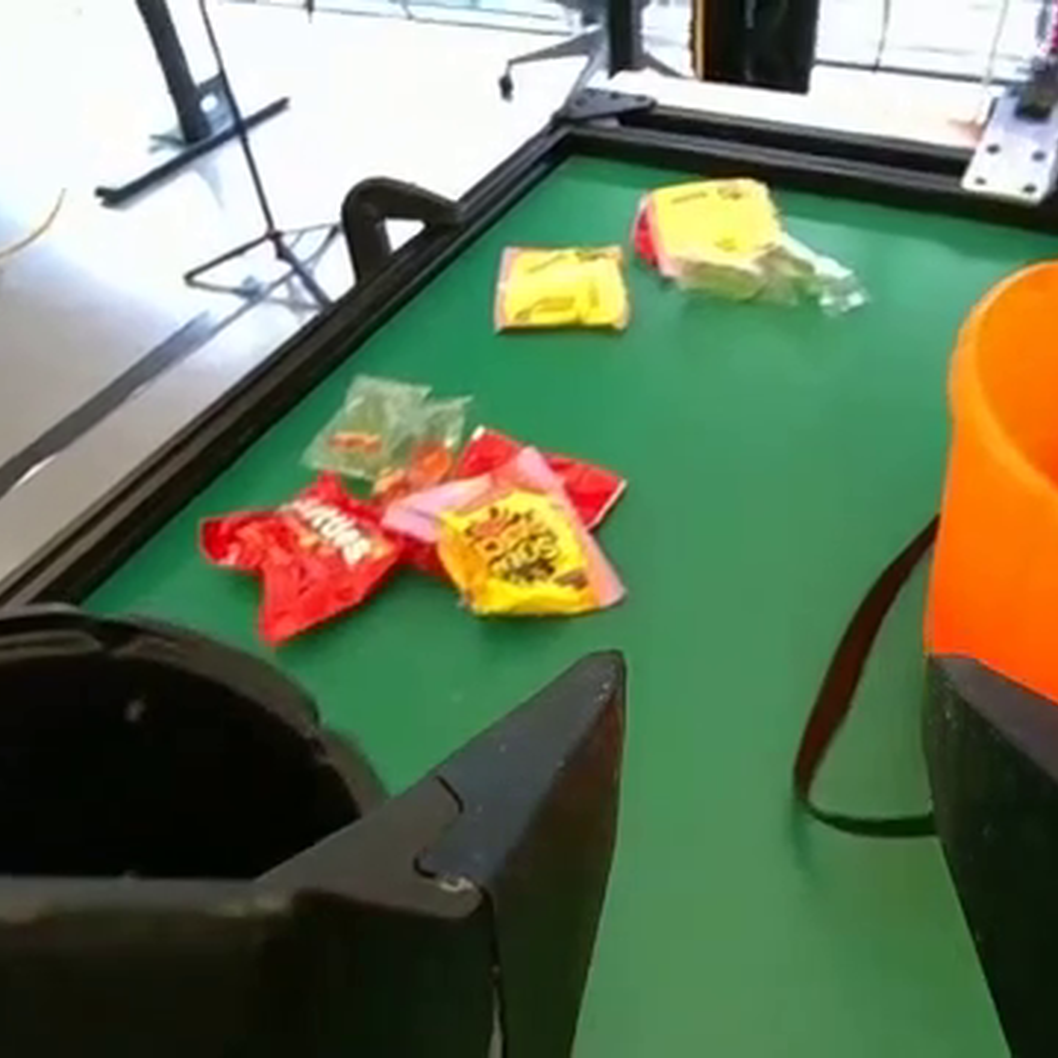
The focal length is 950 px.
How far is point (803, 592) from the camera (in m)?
0.39
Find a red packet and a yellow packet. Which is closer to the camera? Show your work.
Red packet: pixel (315, 548), depth ≈ 38.1 cm
Yellow packet: pixel (559, 283), depth ≈ 53.8 cm
Compare the depths: 38.1 < 53.8
Closer to the camera: red packet
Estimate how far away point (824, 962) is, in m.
0.28
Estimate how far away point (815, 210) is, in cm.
62.4
